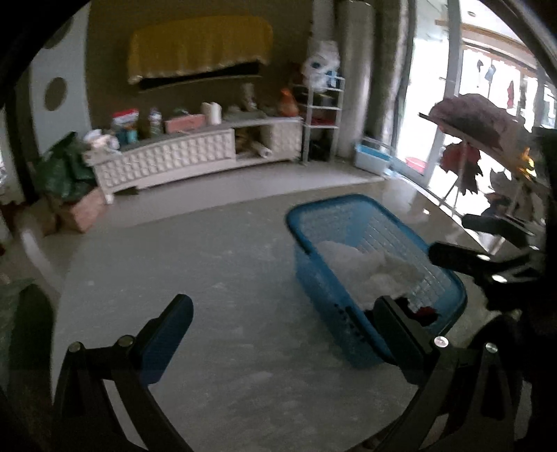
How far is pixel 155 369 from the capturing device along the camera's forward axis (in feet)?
0.20

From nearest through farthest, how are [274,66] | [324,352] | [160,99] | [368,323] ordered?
[368,323] → [324,352] → [160,99] → [274,66]

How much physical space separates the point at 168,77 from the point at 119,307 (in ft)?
5.42

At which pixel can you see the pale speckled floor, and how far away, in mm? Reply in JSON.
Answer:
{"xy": [209, 260], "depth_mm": 400}

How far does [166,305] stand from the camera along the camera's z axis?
314mm

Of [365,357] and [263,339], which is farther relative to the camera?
[263,339]

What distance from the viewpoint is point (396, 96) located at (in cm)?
148.0

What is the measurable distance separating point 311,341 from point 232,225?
1.007 ft

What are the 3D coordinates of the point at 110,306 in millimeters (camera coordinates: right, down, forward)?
(-323, 140, 290)

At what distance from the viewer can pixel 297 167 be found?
1.74m

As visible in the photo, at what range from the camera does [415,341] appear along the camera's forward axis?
6.4cm

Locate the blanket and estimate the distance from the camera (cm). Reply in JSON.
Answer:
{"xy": [369, 271], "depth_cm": 25.6}

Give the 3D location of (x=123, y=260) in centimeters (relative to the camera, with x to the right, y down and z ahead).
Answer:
(-35.1, 6.1, 37.9)

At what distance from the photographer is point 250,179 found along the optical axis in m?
1.54

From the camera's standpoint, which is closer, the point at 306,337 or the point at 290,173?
the point at 306,337

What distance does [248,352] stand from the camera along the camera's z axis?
10.70 inches

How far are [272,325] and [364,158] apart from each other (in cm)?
180.7

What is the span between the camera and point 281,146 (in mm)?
1680

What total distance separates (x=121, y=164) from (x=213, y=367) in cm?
153.2
